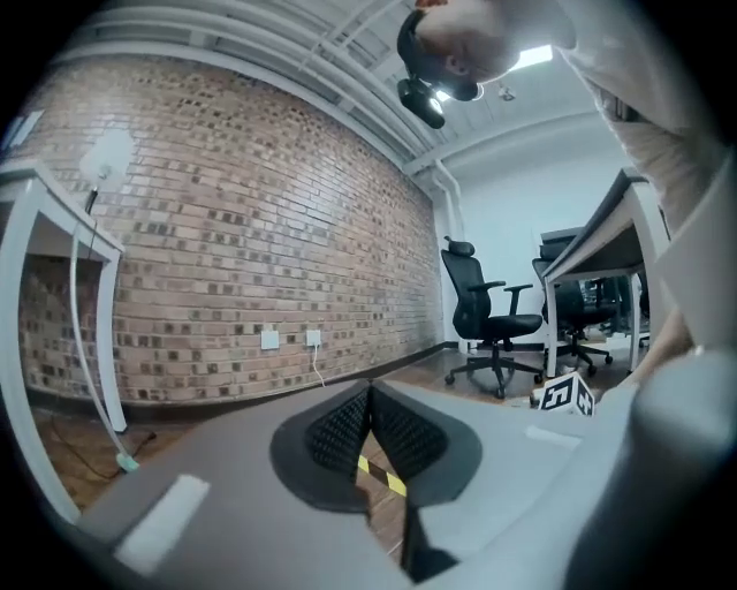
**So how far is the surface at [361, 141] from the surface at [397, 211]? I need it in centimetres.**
87.8 centimetres

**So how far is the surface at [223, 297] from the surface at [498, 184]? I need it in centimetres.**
314.3 centimetres

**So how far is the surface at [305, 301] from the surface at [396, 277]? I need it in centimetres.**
94.4 centimetres

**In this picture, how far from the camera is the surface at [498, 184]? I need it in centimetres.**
184.4 centimetres

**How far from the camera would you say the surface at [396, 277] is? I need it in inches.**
64.6 inches

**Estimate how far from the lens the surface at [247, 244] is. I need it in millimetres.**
763 millimetres

